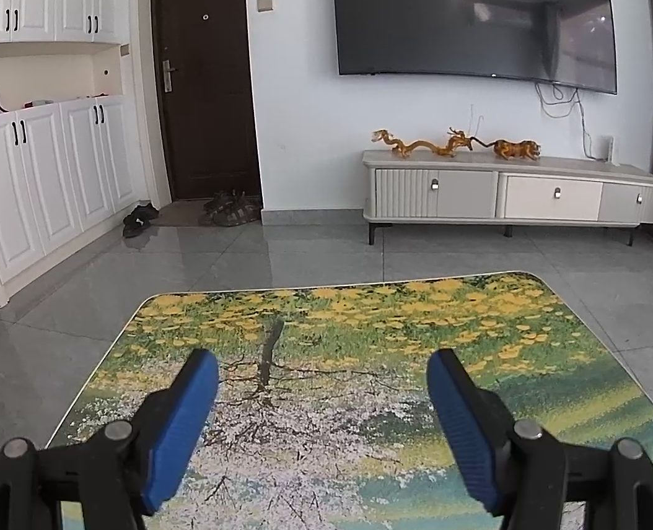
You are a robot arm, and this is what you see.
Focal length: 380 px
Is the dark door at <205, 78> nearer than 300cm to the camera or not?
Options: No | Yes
Yes
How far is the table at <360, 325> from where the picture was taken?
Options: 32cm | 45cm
45cm
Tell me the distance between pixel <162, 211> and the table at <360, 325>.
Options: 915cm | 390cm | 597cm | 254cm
254cm
